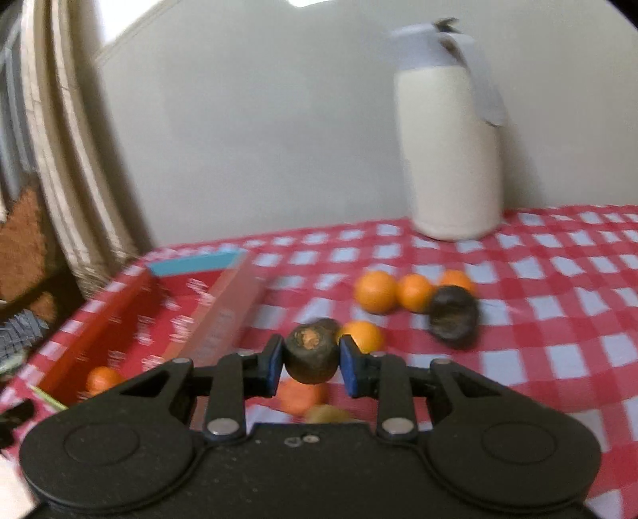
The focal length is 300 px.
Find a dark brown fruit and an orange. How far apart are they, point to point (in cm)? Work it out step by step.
Dark brown fruit: at (311, 352), depth: about 11.8 cm
Orange: at (375, 289), depth: about 24.9 cm
Gap across the image: about 5.7 cm
Depth gap = 24.9 - 11.8 = 13.1 cm
Straight-line distance = sqrt(gap across the image^2 + depth gap^2) = sqrt(5.7^2 + 13.1^2) = 14.3 cm
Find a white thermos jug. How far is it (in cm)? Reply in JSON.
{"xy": [450, 110], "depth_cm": 25.5}
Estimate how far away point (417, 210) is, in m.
0.347
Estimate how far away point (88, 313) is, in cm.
42.2
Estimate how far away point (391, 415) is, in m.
0.061
